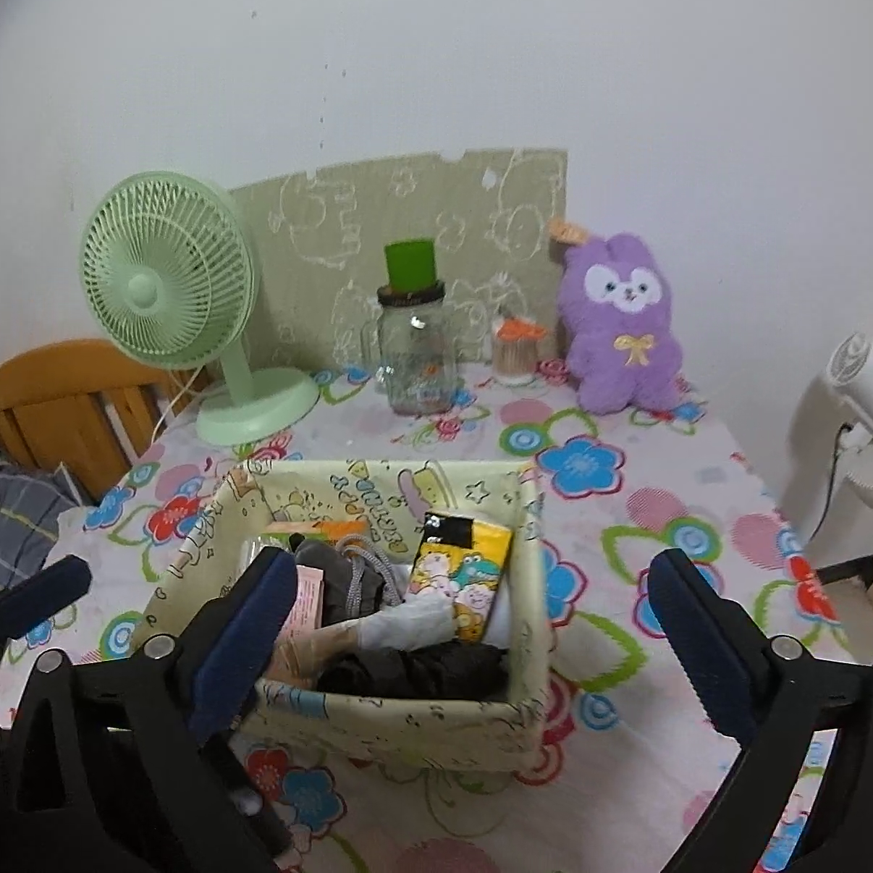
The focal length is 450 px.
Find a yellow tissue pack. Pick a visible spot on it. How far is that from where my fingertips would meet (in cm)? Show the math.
Where the fingertips would meet: pixel (475, 550), depth ≈ 12.9 cm
Yellow tissue pack: pixel (461, 570), depth ≈ 24.2 cm
Ahead = object depth - fingertip depth = 24.2 - 12.9 = 11.3 cm
Right of the fingertips ≈ -0.7 cm
Down from the fingertips ≈ 4.3 cm
Distance = √(ahead² + right² + down²) = √(11.3² + (-0.7)² + 4.3²) = 12.1 cm
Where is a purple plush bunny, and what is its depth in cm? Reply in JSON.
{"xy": [624, 323], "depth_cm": 45.0}
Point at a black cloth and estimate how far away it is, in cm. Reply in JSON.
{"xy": [418, 671], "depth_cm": 18.9}
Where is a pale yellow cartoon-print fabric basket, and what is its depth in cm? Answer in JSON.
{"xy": [403, 718], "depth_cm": 13.6}
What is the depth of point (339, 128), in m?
0.443
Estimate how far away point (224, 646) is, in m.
0.070
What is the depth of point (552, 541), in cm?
32.9
